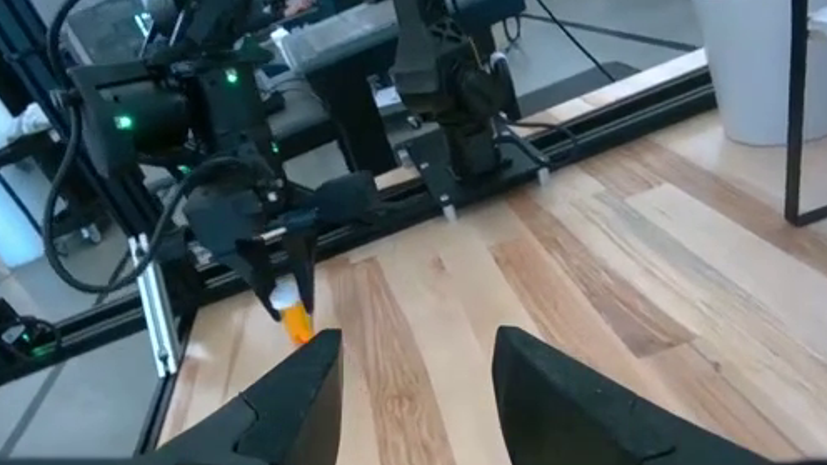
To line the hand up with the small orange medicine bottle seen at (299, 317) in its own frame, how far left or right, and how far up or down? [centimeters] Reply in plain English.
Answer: Aligning the claw with the small orange medicine bottle seen at (299, 317) in the gripper's frame takes 6.9cm left and 15.1cm down.
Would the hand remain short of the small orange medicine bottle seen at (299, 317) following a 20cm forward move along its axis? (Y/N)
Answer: Y
